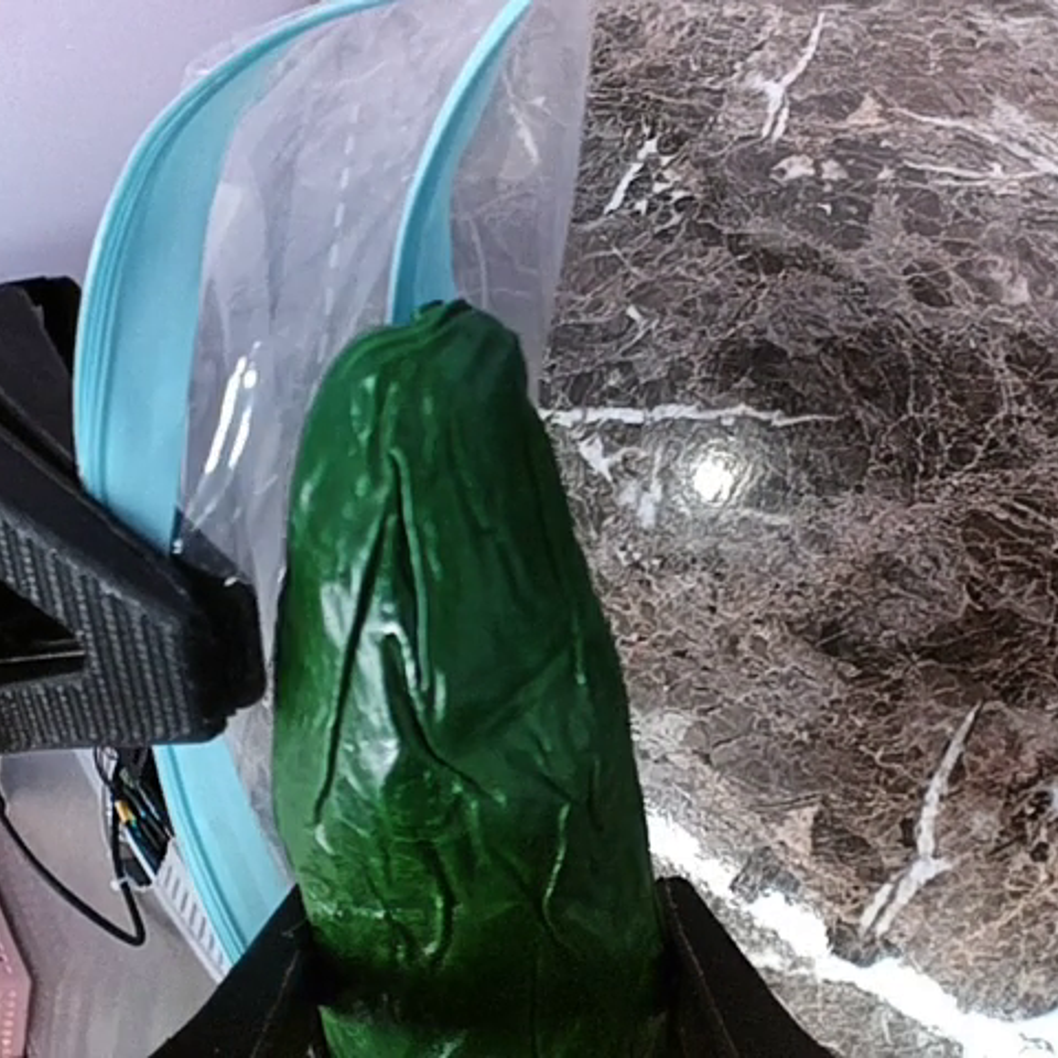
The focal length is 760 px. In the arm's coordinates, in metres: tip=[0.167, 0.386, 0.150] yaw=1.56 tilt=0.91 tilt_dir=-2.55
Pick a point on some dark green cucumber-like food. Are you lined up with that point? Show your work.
Dark green cucumber-like food: pixel (459, 799)
Where the gripper would land, going straight down: (783, 804)
Error right in the picture ≈ 0.019 m, after correcting for the viewing angle (in raw pixels, the point is left of the landing spot)
Error up in the picture ≈ 0.020 m
Picture right, in the arm's axes = (cos(yaw), sin(yaw)) = (cos(1.56), sin(1.56)) = (0.011, 1.000)
Picture up, in the arm's axes = (-sin(yaw), cos(yaw)) = (-1.000, 0.011)
Move = error right * picture right + error up * picture up = 0.019 * (0.011, 1.000) + 0.020 * (-1.000, 0.011) = (-0.020, 0.019) m
Goal = tip + move = (0.167, 0.386) + (-0.020, 0.019) = (0.147, 0.405) m
Distance to move = sqrt((-0.020)^2 + 0.019^2) = 0.028 m
Lined up (within 0.02 m)? 0.028 >= 0.02, so no
